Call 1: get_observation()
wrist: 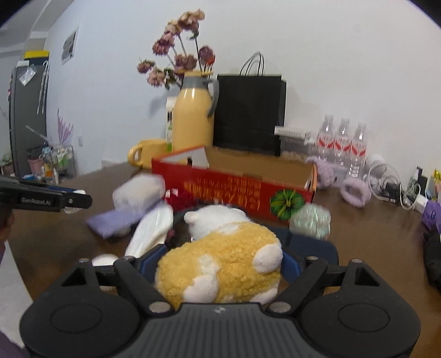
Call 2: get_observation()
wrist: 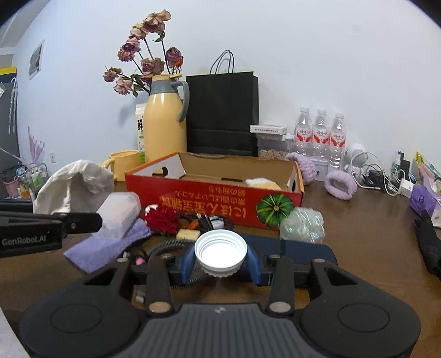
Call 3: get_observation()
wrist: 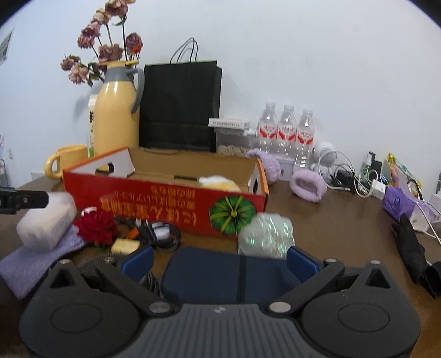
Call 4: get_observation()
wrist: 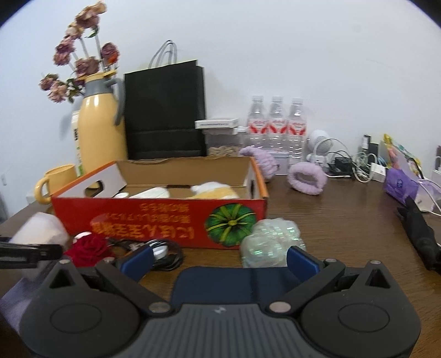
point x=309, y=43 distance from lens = 19.5 inches.
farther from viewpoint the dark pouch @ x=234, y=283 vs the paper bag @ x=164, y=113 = The paper bag.
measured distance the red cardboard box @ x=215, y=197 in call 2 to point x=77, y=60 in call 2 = 55.5 inches.
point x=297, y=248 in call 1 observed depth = 9.2 inches.
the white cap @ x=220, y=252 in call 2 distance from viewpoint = 5.5 inches.
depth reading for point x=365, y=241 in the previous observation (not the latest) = 11.5 inches.
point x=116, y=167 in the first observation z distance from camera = 23.5 inches.
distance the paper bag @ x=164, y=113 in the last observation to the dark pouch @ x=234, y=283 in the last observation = 20.9 inches.
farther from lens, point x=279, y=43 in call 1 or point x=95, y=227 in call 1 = Point x=279, y=43 in call 1.
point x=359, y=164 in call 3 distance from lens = 25.2 inches.
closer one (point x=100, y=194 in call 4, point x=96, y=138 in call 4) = Point x=100, y=194 in call 4.
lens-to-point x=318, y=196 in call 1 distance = 19.2 inches.
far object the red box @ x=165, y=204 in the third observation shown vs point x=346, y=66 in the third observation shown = Point x=346, y=66 in the third observation shown.
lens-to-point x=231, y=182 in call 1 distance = 14.0 inches.
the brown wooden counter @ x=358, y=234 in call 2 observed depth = 12.1 inches.
